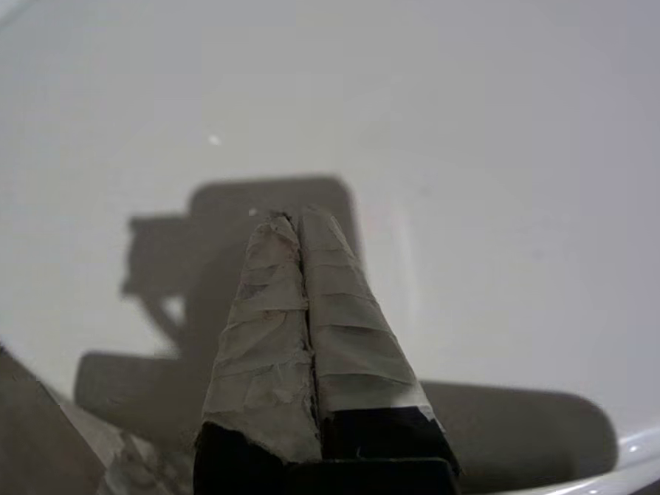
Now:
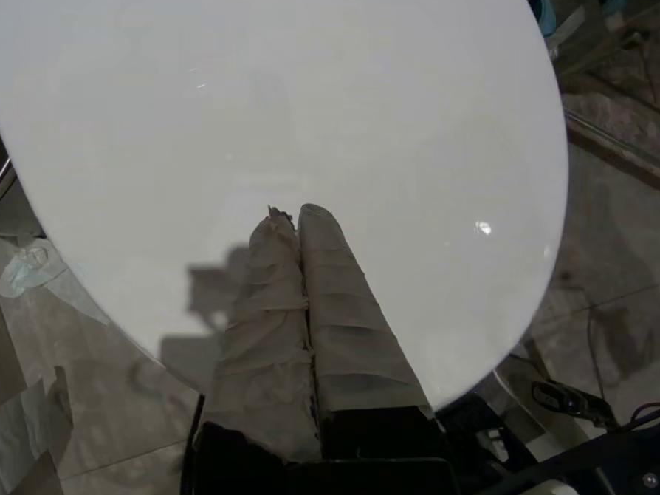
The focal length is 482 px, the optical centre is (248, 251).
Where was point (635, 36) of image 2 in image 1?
out of view
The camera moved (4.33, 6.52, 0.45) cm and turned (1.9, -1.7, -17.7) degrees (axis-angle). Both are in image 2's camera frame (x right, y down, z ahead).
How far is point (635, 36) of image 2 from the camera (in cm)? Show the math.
Same point in image 1: out of view, so can't triangulate
Estimated depth: about 57.8 cm
